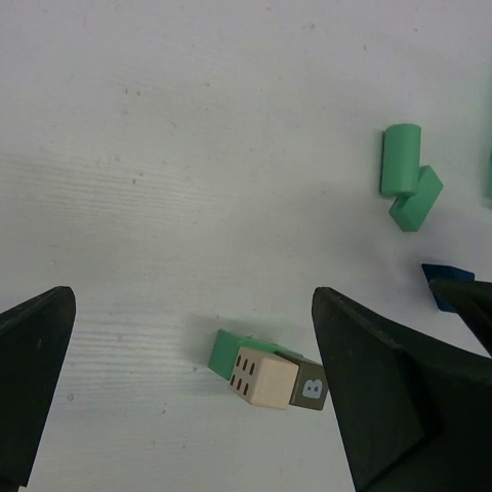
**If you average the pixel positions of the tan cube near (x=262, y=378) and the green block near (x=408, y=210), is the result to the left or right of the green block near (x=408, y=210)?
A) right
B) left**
B) left

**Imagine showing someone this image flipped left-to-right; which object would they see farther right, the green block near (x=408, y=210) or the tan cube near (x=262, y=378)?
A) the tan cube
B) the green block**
A) the tan cube

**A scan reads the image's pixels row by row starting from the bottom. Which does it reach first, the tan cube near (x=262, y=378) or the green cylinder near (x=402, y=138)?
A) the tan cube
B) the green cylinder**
A) the tan cube

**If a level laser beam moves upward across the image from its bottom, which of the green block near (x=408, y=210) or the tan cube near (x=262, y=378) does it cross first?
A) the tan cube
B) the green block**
A) the tan cube

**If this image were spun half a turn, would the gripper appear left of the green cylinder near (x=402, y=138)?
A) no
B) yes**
A) no

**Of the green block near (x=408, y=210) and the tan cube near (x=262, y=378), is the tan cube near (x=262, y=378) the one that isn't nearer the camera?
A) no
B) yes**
A) no

